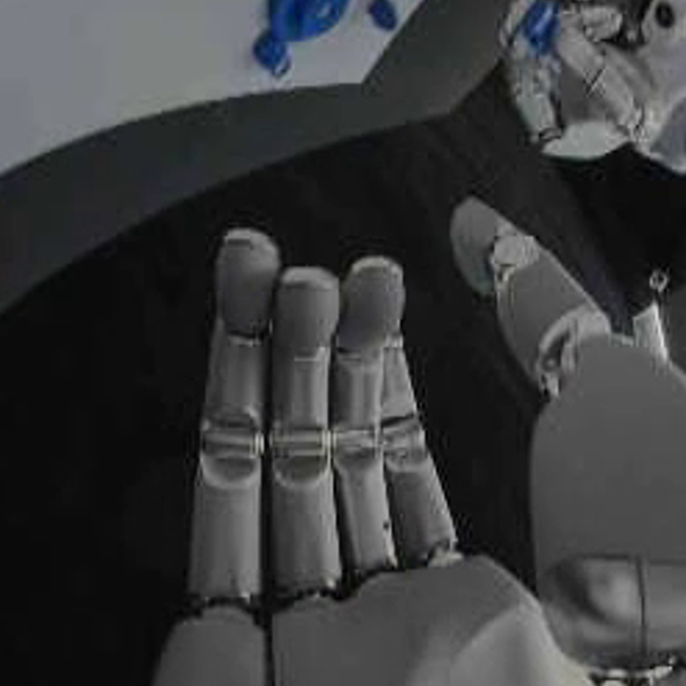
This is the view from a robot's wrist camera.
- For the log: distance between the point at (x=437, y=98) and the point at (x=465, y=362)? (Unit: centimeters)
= 63.4
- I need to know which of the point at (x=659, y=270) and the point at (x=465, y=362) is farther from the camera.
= point at (x=659, y=270)
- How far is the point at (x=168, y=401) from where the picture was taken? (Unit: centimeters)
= 57.3
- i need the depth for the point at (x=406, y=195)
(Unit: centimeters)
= 118.0
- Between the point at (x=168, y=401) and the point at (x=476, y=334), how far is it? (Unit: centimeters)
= 91.5
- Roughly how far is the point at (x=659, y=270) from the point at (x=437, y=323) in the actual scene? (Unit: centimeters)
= 301.9
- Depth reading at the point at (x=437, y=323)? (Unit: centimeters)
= 105.7
